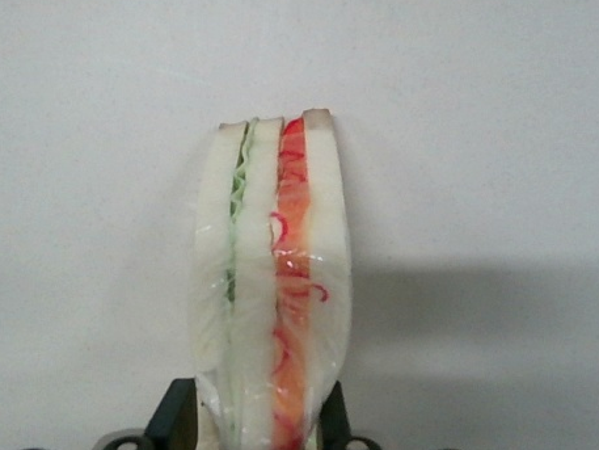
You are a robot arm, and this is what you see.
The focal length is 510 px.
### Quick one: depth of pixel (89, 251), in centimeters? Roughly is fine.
22 cm

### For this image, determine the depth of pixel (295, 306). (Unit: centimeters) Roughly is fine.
14 cm

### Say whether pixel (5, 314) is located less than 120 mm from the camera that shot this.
no

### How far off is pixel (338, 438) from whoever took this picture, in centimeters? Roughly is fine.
12 cm

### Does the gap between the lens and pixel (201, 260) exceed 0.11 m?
yes

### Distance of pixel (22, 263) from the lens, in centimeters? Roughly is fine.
22 cm

